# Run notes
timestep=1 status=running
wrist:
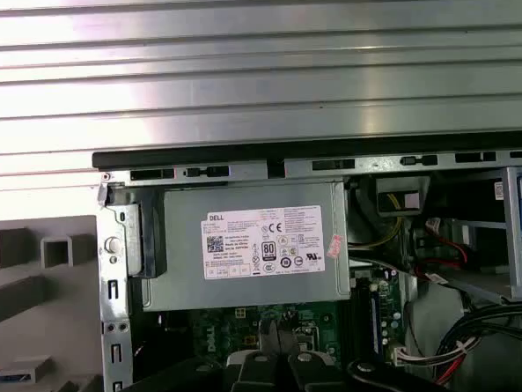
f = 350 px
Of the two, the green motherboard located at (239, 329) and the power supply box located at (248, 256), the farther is the green motherboard.
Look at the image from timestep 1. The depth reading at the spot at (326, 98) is 15 in.
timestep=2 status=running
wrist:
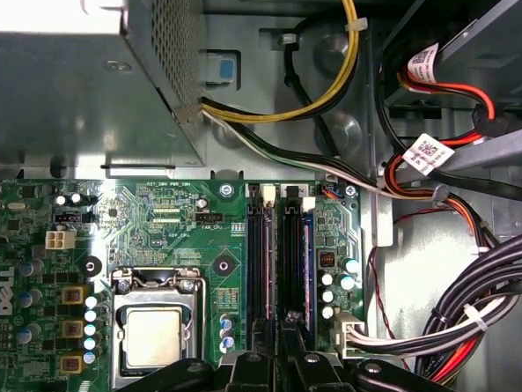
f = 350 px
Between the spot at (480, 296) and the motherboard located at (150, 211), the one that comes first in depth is the spot at (480, 296).
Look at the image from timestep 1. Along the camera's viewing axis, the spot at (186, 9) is 15 in out.
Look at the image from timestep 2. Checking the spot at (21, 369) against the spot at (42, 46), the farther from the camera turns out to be the spot at (21, 369).
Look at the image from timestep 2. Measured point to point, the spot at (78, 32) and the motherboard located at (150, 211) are 6 in apart.
